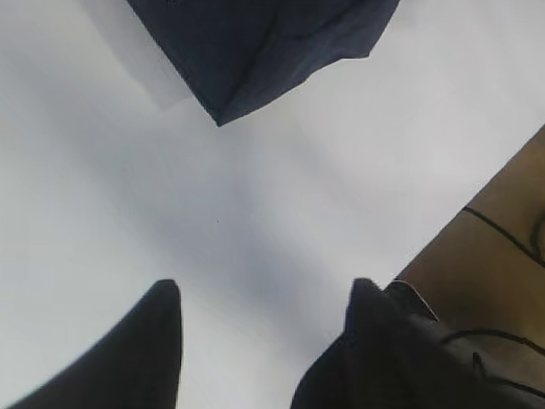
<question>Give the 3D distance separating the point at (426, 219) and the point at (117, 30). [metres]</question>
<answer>0.271m</answer>
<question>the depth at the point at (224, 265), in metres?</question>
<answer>Close to 0.361m.</answer>
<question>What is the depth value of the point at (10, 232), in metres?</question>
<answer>The camera is 0.326m from the point at (10, 232).</answer>
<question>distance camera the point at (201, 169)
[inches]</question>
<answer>About 14.3in from the camera.</answer>
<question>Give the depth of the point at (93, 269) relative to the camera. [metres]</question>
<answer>Depth: 0.338m.</answer>
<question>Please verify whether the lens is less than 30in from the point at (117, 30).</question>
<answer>Yes</answer>
